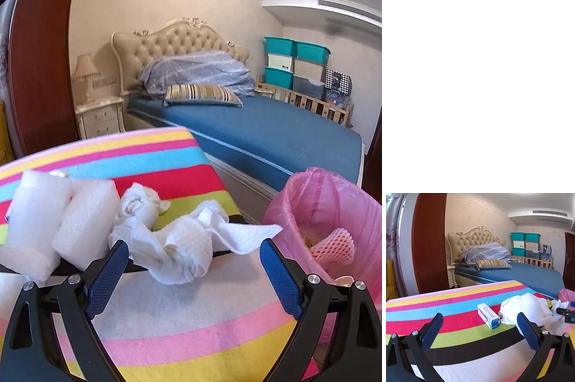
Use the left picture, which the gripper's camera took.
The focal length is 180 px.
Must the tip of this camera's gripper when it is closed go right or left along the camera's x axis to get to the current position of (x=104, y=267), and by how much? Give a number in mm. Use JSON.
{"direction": "left", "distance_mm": 49}

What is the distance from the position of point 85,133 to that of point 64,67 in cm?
99.3

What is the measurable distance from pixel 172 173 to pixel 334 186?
27.1 cm

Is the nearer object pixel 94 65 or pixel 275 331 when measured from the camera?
pixel 275 331

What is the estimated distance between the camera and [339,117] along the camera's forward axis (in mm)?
1893

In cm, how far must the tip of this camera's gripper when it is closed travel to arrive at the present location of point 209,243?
1.1

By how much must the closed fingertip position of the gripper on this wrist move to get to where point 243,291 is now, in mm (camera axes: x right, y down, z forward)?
(39, 45, 2)

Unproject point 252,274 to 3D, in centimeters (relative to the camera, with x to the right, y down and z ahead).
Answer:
(5.5, 7.4, 14.3)

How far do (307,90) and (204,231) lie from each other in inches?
126.55

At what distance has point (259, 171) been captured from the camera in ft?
2.426

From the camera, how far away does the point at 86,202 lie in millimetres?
138

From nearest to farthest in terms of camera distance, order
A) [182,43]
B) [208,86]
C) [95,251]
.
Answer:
[95,251], [208,86], [182,43]

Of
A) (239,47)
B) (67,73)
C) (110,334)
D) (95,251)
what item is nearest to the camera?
(110,334)

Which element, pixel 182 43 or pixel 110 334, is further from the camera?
pixel 182 43

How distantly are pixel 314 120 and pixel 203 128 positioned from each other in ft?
3.449

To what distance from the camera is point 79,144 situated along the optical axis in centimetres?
36.3

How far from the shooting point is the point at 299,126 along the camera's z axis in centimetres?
94.1

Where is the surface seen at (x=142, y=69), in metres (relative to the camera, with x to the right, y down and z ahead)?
(-0.506, -1.271, 1.532)

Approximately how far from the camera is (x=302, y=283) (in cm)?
6.6

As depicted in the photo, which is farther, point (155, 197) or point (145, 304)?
point (155, 197)

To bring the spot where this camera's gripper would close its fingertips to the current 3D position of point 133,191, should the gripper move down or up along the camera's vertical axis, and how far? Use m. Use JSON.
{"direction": "up", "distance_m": 0.040}

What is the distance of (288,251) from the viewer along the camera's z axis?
146 millimetres

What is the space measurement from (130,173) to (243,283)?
213 mm

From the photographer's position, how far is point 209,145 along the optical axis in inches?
36.91

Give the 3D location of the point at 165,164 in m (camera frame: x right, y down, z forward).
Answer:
(-0.042, -0.043, 0.287)

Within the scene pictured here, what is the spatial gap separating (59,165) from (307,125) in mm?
1341

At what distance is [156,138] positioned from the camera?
0.364 meters
